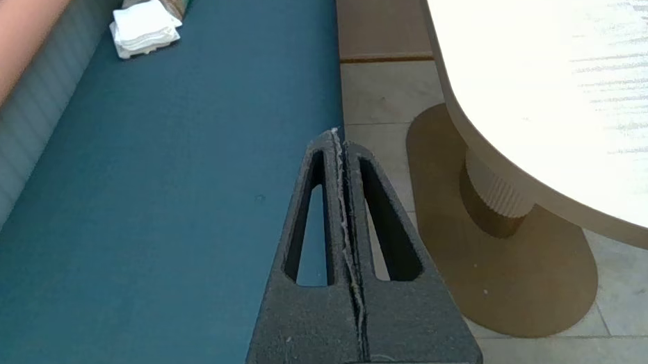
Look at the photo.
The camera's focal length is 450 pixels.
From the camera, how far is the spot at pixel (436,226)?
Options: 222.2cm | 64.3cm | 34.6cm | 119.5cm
119.5cm
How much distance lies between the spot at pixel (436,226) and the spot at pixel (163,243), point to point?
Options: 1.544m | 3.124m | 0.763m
0.763m
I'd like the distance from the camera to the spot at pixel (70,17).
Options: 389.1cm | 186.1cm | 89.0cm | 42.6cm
89.0cm
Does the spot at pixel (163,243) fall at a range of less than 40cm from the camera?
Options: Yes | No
No
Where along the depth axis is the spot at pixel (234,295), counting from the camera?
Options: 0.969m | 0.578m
0.578m
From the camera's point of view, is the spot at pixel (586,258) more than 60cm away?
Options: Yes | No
Yes
